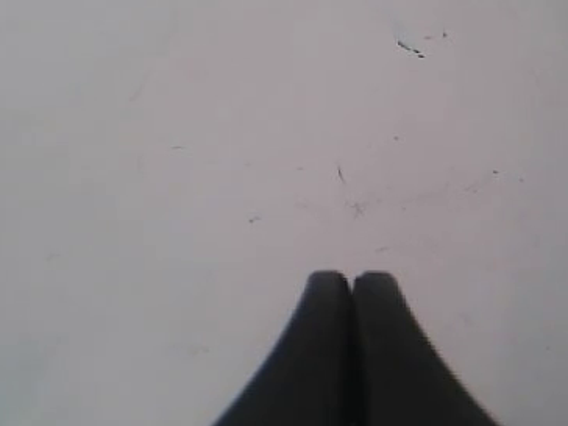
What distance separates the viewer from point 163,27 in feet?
1.069

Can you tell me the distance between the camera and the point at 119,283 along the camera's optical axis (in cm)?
25.4

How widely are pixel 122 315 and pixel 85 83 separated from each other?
10.8 cm

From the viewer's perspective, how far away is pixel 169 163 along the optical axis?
28.1 centimetres

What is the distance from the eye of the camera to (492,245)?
248 millimetres

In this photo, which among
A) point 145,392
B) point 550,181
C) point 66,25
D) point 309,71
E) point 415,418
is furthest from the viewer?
point 66,25

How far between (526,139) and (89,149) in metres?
0.160

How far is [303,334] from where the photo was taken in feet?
0.316

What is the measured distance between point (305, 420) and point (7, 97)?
264 mm

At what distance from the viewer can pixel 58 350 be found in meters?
0.243

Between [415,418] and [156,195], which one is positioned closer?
[415,418]

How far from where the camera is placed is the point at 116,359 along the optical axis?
23.9cm

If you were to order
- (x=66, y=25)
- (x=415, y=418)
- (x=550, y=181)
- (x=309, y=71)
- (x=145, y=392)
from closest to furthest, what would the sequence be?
(x=415, y=418) < (x=145, y=392) < (x=550, y=181) < (x=309, y=71) < (x=66, y=25)

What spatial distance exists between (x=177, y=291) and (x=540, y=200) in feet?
0.406

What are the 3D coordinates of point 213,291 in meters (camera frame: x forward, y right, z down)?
(0.249, -0.022, 0.024)

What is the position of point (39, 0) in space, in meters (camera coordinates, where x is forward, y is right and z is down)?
(0.344, -0.109, -0.095)

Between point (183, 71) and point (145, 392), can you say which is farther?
point (183, 71)

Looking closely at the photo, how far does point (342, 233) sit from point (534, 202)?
0.217 ft

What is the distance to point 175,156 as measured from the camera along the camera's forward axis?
28.3 cm

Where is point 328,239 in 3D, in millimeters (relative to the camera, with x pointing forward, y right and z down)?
(256, 15, 9)

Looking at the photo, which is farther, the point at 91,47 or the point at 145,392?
the point at 91,47

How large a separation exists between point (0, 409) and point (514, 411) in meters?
0.145

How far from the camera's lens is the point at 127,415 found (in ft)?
0.751
